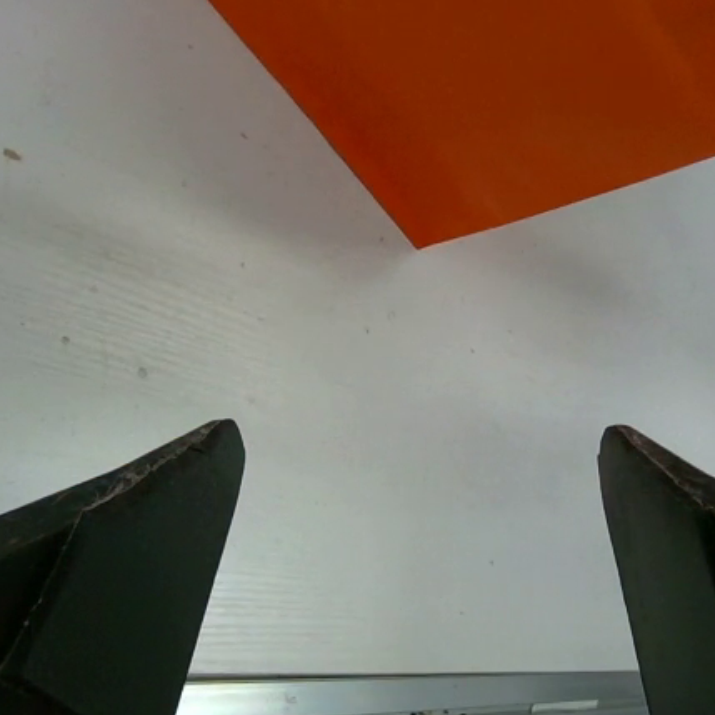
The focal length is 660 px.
claw tip to the bag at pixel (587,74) distance ... 6.8 inches
the metal rail camera depth ... 15.3 inches
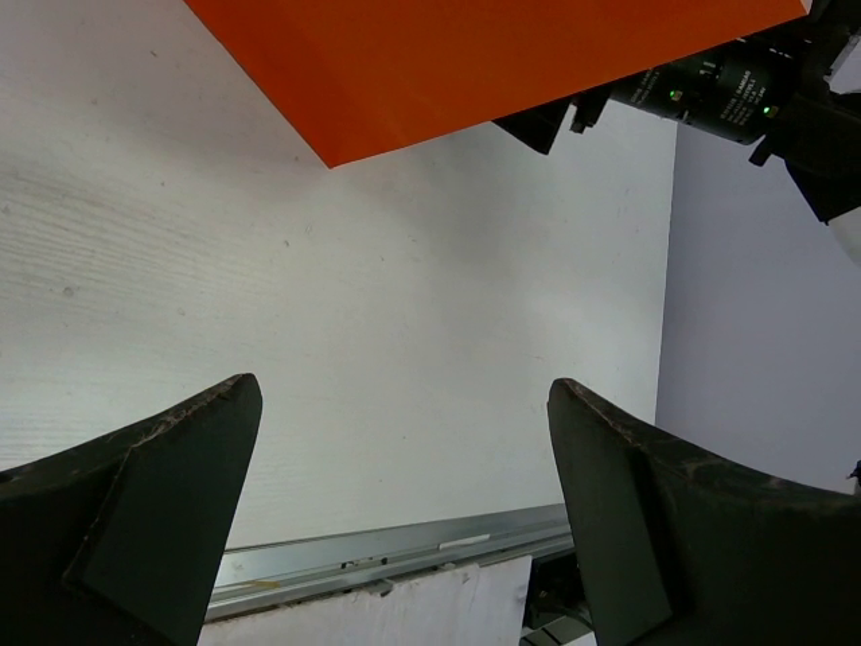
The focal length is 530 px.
claw tip to the metal rail at pixel (404,552) distance ... 12.4 inches
the bag at pixel (471,54) camera depth ... 9.4 inches
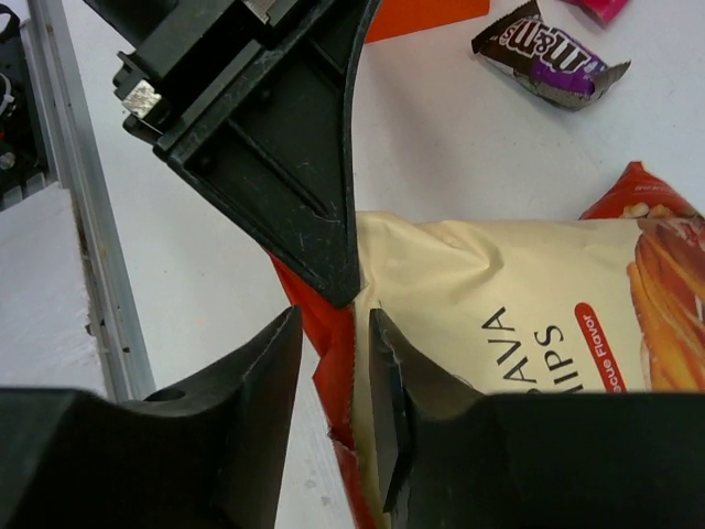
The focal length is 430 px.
claw tip to the brown-purple candy packet distance ... 10.5 inches
the chip bag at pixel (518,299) camera depth ... 6.3 inches
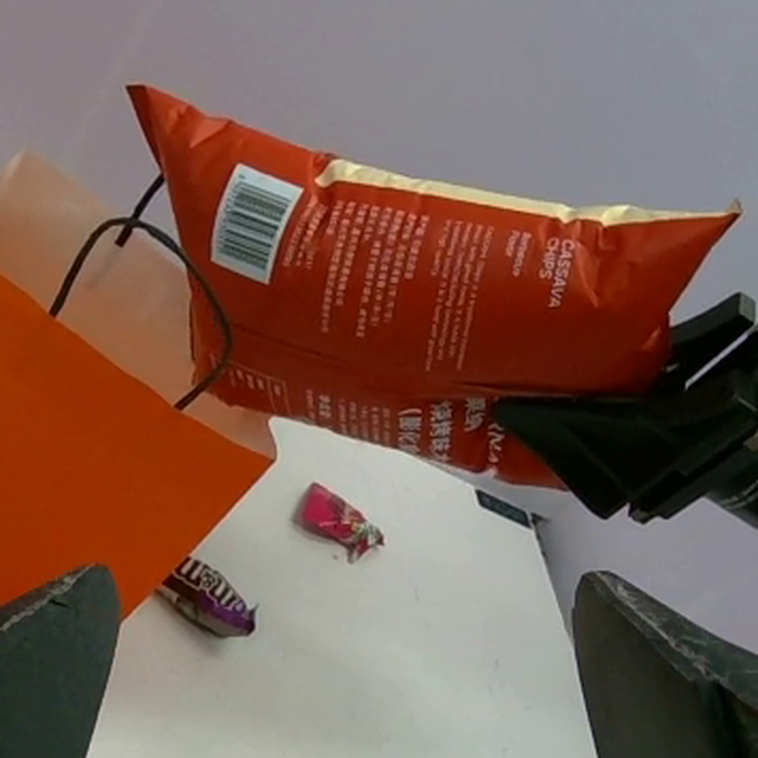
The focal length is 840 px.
claw tip to the paper bag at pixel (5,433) distance ... 14.6 inches
